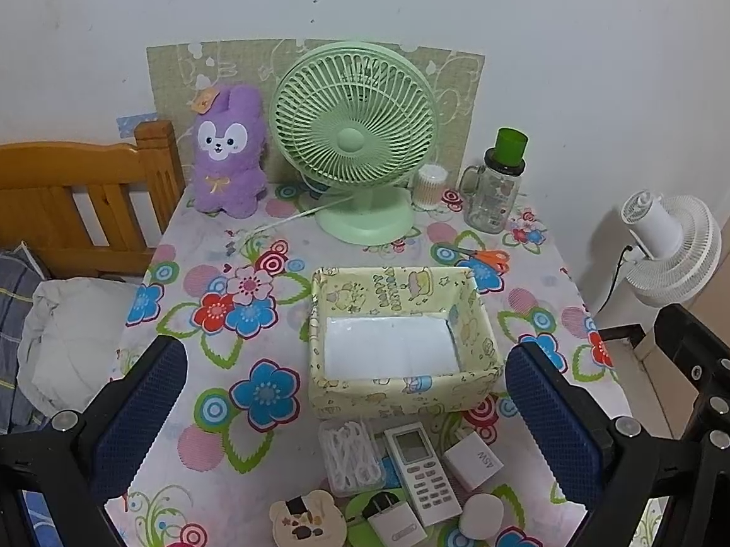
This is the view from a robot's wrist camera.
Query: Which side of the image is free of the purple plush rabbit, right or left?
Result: right
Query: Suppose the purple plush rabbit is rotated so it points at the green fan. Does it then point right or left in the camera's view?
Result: right
